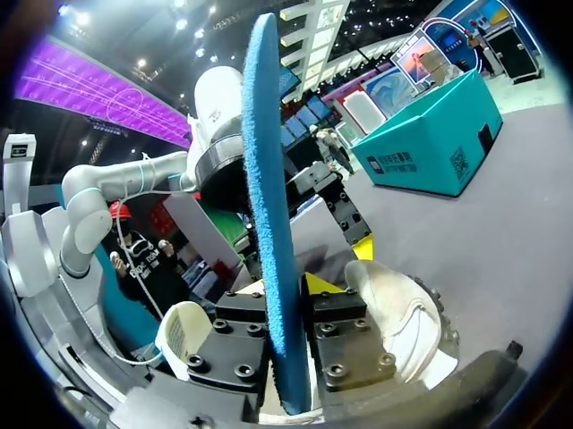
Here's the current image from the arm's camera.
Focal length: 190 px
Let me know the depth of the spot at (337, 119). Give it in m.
7.439 m.
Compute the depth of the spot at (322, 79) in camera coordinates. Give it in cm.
723.7 cm.
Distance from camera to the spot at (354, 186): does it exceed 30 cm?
Yes.
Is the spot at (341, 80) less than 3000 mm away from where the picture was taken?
No.
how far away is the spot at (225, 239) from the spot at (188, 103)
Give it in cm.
512.2 cm.
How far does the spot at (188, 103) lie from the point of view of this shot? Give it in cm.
551.5 cm.
